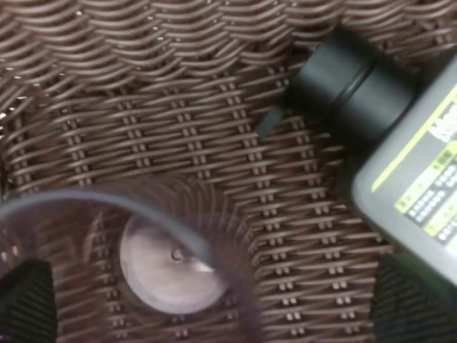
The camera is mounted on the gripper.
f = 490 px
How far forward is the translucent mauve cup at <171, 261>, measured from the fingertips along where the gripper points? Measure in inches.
2.6 in.
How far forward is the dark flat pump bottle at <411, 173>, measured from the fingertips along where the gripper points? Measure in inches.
1.1 in.
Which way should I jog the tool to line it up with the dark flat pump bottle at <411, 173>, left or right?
It's right for the dark flat pump bottle at <411, 173>.
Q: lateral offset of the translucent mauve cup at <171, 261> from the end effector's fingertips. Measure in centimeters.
1.4 cm to the left, approximately.
